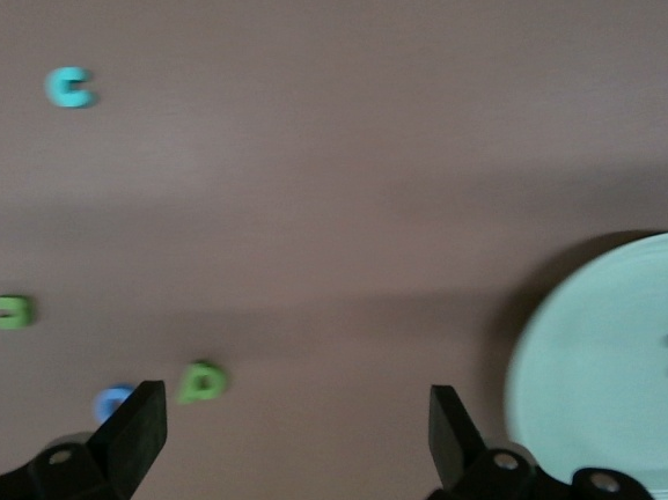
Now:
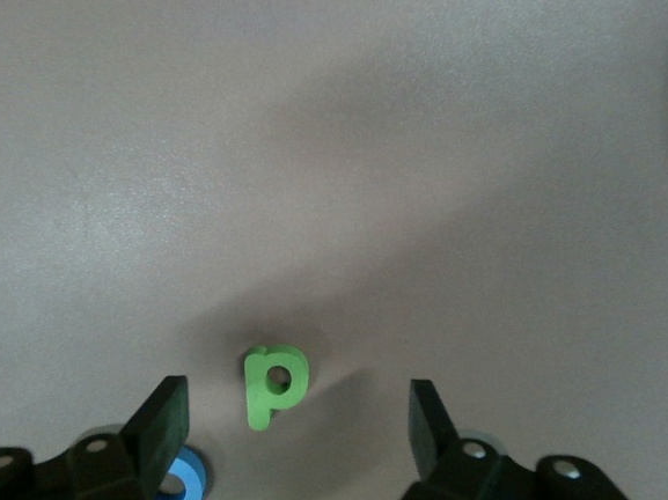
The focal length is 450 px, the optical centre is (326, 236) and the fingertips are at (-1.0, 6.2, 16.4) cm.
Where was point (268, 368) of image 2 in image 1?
[198, 375]
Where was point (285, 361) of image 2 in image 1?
[209, 375]
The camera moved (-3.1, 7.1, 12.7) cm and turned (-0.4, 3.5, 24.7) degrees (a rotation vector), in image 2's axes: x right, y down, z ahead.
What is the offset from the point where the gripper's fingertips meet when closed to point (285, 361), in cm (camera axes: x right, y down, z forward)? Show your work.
In image 1: (209, 375)
Lens distortion: small
With the camera's turn undone = (209, 375) rotated by (0.4, -3.5, -24.7) degrees = (250, 416)
Disparity in y = 416 - 361 = 55 px
Pixels from centre = 416 - 236 = 180 px
Depth = (focal length * move down - pixels from centre * move ahead) / disparity = (450 * 7.1 - 180 * 12.7) / 55 = (3195 - 2286) / 55 = 909 / 55 = 16.5 cm
Right of the camera = (x - centre x) * depth / focal length = (285 - 326) * 16.5 / 450 = -1.5 cm
Down from the camera = (y - centre y) * depth / focal length = (361 - 236) * 16.5 / 450 = 4.6 cm
From the fingertips = (right, down, depth) - fingertips = (-1.5, 4.6, 16.5) - (-1.0, 6.2, 16.4) = (-0.5, -1.6, 0.1) cm
Would closing now pinch that exact spot? maybe
